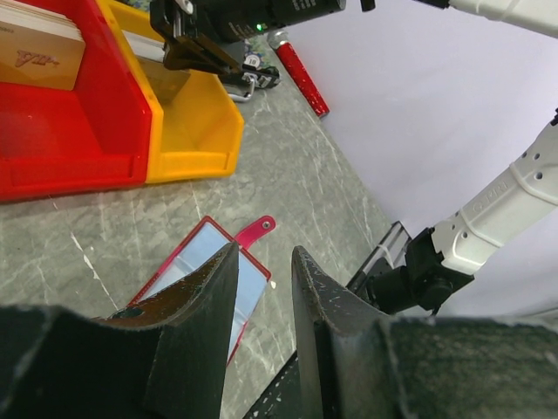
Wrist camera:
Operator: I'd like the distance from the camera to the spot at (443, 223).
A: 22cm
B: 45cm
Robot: B
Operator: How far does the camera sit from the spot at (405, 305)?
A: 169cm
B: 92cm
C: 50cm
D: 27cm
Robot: C
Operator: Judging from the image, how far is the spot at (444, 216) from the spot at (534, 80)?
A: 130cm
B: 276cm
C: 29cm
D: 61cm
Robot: C
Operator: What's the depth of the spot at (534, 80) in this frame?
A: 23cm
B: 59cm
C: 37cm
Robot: B
